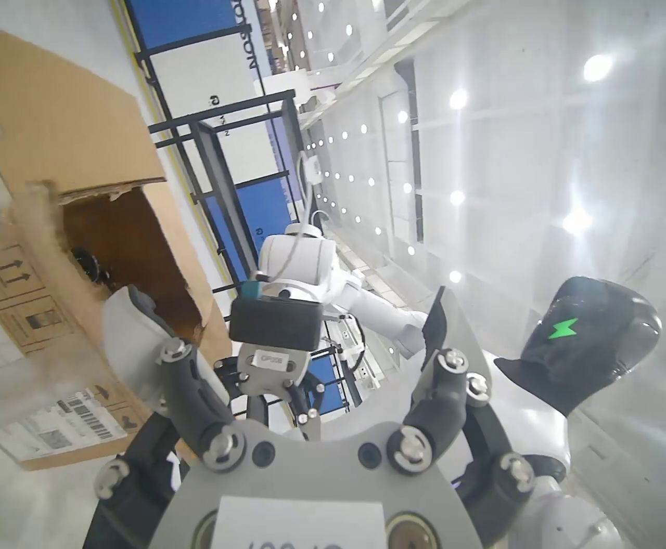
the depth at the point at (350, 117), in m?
It's 5.96 metres away.
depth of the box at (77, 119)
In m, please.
Around 0.21 metres.
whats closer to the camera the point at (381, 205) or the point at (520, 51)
The point at (520, 51) is closer to the camera.
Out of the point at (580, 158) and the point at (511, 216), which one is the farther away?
The point at (511, 216) sits farther back.
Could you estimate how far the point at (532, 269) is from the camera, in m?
Around 4.22 metres.
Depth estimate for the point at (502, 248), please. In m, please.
4.51 metres or so.
